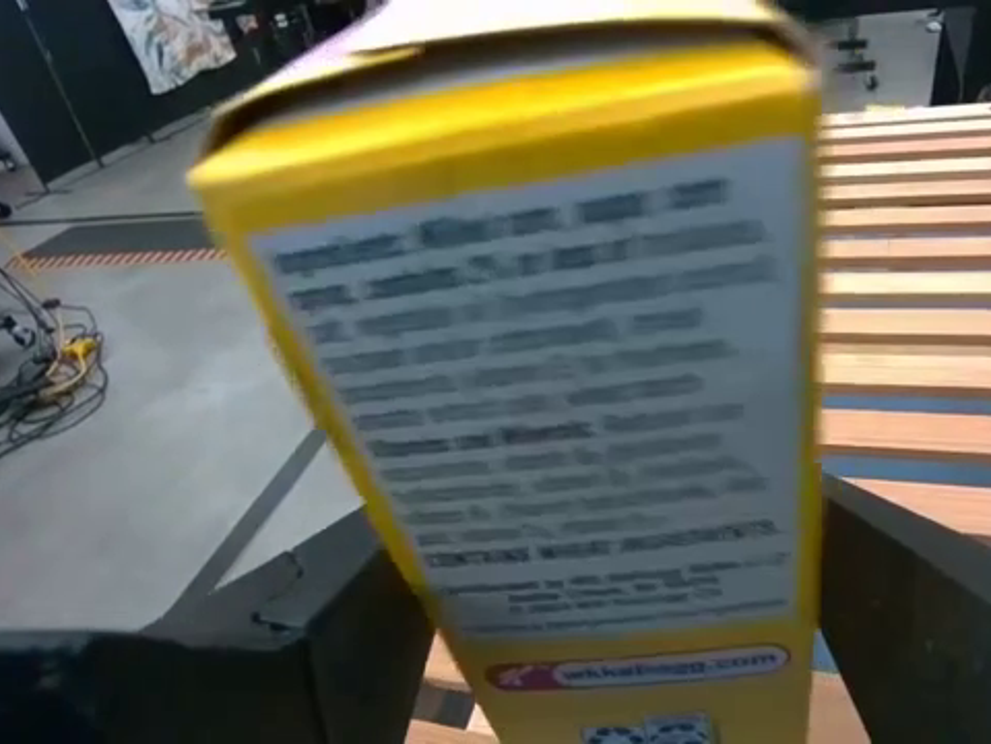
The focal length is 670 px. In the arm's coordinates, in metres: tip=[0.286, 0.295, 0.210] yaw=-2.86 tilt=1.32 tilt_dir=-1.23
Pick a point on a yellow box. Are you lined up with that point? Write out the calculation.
Yellow box: at (504, 187)
Spot straight below the gripper: (662, 662)
Gap right in the picture ≈ -0.001 m
Gap up in the picture ≈ -0.029 m, ignoring height (the point only appears above the landing spot because of the viewpoint)
Picture right, in the arm's axes = (cos(yaw), sin(yaw)) = (cos(-2.86), sin(-2.86)) = (-0.961, -0.278)
Picture up, in the arm's axes = (-sin(yaw), cos(yaw)) = (0.278, -0.961)
Move = gap right × picture right + gap up × picture up = -0.001 × (-0.961, -0.278) + (-0.029) × (0.278, -0.961) = (-0.007, 0.028) m
New position = tip + move = (0.286, 0.295) + (-0.007, 0.028) = (0.279, 0.323) m
Distance to move = √((-0.007)² + 0.028²) = 0.029 m
Lined up (within 0.02 m)? 0.029 ≥ 0.02, so no
